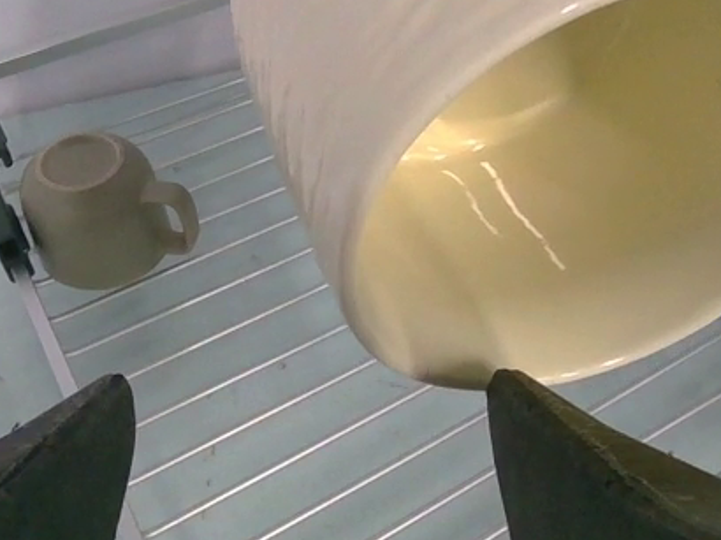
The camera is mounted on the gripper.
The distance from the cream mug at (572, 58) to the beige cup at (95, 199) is 230 mm.
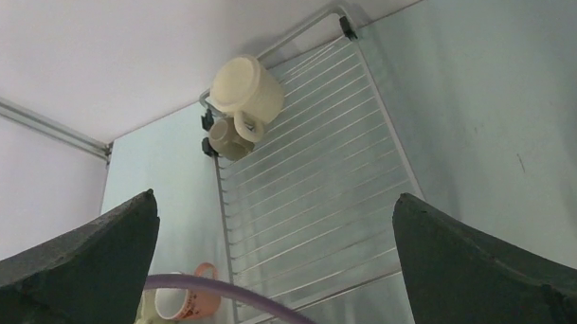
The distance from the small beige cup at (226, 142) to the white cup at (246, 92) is 92 mm.
